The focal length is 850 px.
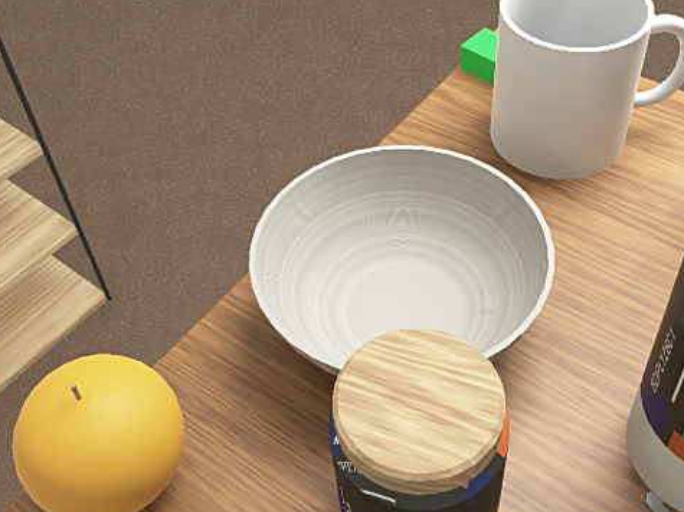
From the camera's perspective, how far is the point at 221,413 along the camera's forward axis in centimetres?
45.2

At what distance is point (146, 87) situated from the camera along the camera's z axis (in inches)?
77.05

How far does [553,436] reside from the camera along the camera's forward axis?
0.431 meters

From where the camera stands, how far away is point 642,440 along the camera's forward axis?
1.312 feet

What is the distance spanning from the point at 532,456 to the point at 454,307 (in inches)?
3.71

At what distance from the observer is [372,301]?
1.597ft

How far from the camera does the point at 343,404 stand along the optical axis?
0.332 metres

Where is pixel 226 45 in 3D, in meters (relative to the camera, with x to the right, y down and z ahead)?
(-0.279, -0.511, 2.043)

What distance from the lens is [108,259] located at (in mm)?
1621

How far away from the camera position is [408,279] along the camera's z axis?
49.5 cm

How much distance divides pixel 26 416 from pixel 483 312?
23.7 cm

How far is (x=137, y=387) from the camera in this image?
1.277 feet

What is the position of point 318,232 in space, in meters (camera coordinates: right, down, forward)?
(-0.013, -0.014, 0.495)

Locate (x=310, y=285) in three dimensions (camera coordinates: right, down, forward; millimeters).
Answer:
(-18, 16, 484)

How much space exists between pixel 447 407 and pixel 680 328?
3.85 inches
